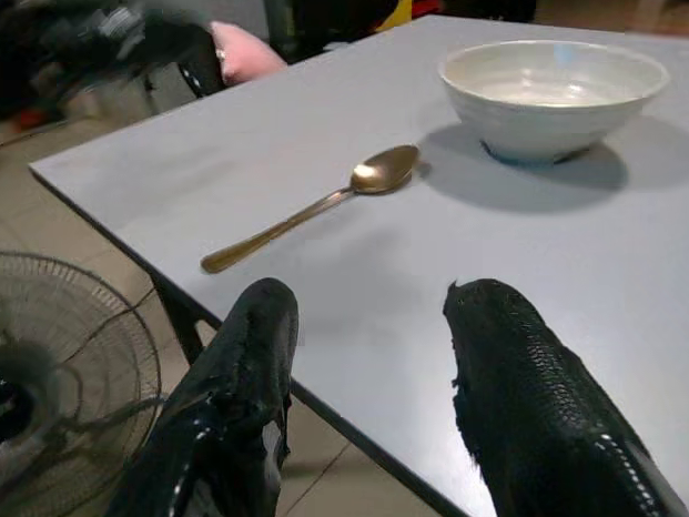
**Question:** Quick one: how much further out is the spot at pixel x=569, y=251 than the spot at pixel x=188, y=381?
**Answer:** 19.8 centimeters

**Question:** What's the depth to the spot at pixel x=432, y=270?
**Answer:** 26.3 centimeters

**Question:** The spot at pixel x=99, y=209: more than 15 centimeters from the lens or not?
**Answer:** yes

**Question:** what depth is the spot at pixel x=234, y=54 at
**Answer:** 86.4 centimeters

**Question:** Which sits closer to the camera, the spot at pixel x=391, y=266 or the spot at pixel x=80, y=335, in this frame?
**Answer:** the spot at pixel x=391, y=266

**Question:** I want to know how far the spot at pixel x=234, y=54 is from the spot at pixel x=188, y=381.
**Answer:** 91.8 centimeters

